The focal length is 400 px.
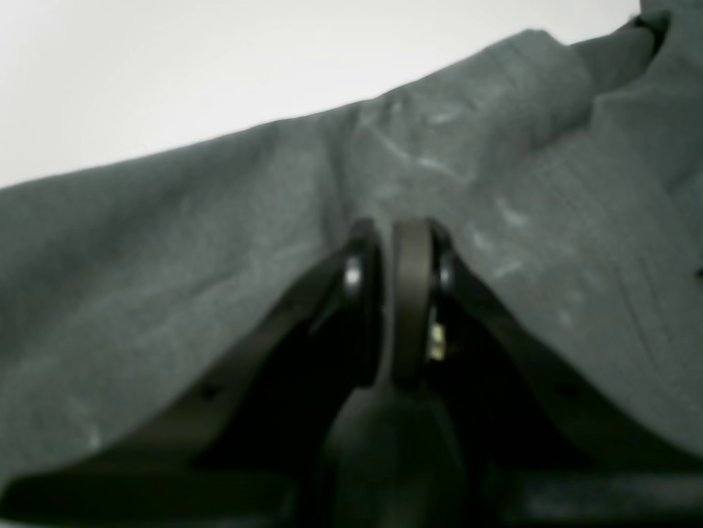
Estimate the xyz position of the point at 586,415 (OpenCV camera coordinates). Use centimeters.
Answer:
(3.5, 2.3, 5.5)

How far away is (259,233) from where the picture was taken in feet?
0.44

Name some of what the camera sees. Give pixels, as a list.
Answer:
- fabric (467, 182)

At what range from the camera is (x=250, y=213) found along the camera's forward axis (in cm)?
13.6

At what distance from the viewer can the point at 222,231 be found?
0.14m

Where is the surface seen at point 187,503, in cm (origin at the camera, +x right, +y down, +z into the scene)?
(-1.6, 2.4, 4.1)

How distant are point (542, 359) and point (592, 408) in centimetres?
1.2

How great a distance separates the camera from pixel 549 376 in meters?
0.06

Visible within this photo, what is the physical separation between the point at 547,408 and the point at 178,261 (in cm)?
11.6

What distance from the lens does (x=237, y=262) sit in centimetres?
13.2

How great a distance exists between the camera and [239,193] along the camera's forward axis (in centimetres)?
13.8

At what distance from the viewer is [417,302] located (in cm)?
9.3

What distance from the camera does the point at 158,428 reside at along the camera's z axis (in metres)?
0.06
